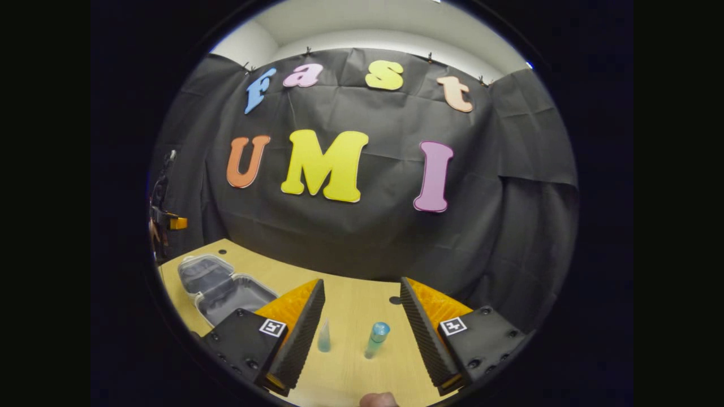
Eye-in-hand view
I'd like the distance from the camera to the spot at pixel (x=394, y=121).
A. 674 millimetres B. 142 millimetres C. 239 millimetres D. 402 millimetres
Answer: A. 674 millimetres
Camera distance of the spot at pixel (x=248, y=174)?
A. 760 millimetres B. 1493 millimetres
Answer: A. 760 millimetres
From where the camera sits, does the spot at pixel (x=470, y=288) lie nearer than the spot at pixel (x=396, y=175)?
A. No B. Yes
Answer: A. No
